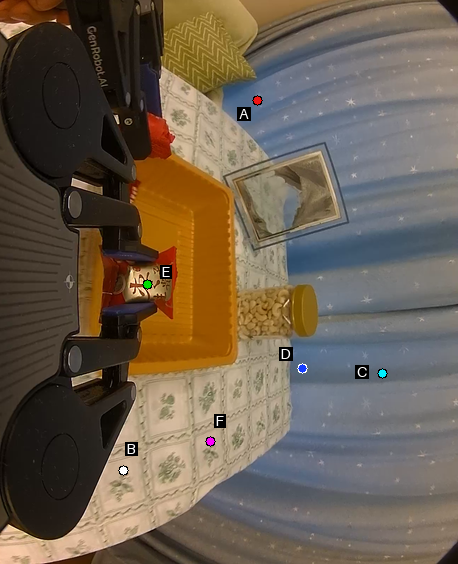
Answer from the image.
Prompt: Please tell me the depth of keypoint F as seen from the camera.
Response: 39 cm

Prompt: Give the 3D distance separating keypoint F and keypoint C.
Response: 50 cm

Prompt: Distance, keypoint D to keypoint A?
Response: 110 cm

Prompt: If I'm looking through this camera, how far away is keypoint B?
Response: 26 cm

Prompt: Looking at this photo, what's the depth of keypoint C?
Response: 58 cm

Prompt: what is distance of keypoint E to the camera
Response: 13 cm

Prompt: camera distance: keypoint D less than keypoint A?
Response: yes

